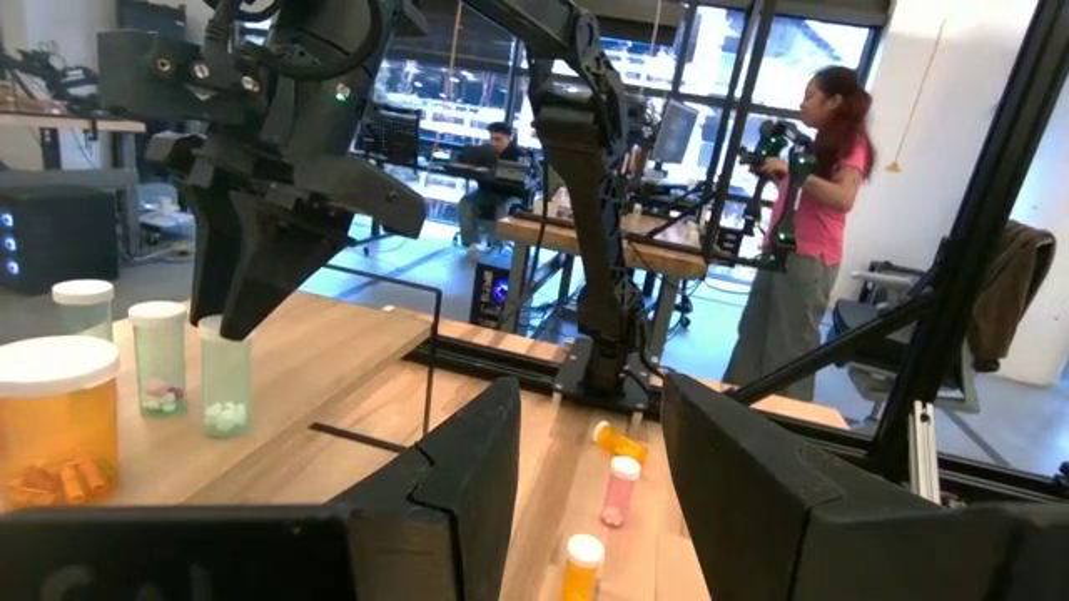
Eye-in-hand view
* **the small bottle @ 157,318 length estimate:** 0.066 m.
